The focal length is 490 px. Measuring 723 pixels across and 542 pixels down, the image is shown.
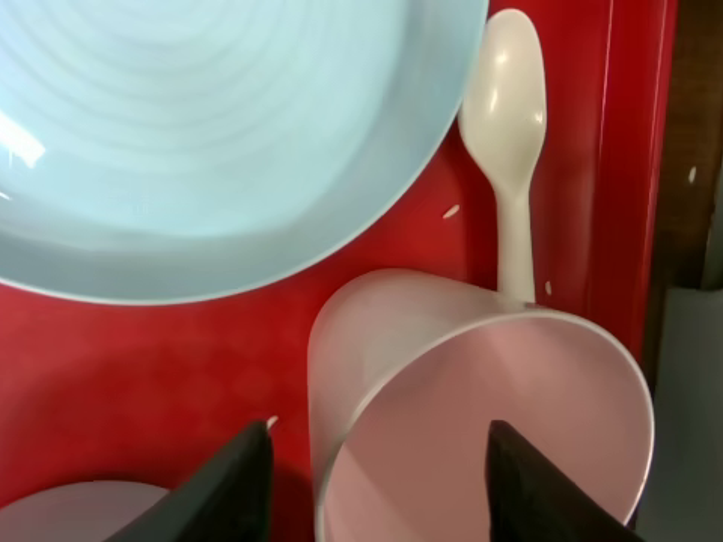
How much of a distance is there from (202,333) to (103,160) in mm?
59

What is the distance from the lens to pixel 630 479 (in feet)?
0.346

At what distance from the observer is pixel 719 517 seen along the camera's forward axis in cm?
19.2

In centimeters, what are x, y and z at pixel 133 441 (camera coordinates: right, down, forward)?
(-7.5, 5.6, 16.3)

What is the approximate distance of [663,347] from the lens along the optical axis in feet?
0.691

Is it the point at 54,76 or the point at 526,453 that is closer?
the point at 526,453

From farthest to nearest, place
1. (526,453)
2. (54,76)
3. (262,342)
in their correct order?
(262,342)
(54,76)
(526,453)

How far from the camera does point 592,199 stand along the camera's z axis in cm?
18.3

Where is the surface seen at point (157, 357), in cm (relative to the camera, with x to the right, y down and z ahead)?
(-6.5, 2.8, 15.9)

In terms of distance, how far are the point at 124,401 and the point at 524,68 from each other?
0.551 ft

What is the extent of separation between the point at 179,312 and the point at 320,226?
5.3 cm

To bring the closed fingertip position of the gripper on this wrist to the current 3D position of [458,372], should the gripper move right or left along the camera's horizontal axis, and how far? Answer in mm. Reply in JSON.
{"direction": "right", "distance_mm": 29}

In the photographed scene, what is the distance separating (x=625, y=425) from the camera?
10.5 centimetres

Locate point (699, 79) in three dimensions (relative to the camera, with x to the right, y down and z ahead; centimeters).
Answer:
(13.4, -7.6, 18.6)

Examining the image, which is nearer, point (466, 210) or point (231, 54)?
point (231, 54)

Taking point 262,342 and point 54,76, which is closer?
point 54,76

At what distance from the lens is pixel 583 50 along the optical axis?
0.169m

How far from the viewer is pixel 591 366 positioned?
0.108 meters

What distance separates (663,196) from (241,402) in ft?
0.603

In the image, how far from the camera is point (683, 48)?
18.2cm

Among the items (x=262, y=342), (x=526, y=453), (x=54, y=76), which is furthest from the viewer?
(x=262, y=342)

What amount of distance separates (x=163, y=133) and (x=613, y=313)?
17.4cm

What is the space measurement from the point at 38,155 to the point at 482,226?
0.139 m

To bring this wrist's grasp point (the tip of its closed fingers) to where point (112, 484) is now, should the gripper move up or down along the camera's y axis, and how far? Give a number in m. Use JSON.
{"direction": "down", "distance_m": 0.035}

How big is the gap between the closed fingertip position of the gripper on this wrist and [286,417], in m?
0.086

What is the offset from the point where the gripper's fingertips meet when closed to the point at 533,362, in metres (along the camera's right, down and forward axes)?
(0.042, -0.010, 0.031)

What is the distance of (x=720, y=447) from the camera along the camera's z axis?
0.189m
